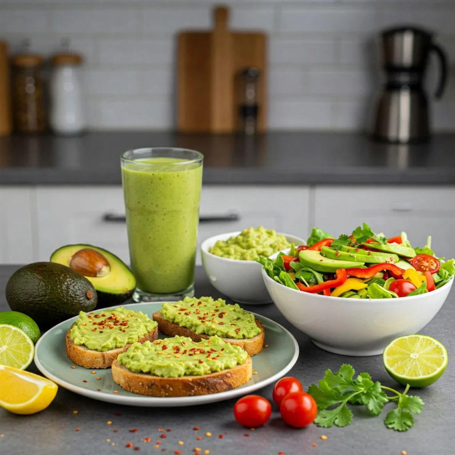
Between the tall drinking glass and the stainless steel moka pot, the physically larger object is the stainless steel moka pot.
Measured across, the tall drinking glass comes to 2.9 inches.
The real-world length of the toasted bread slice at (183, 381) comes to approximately 4.3 inches.
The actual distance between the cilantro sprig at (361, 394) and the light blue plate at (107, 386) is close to 8.2 inches.
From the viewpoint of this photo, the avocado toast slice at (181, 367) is 31.8 inches away.
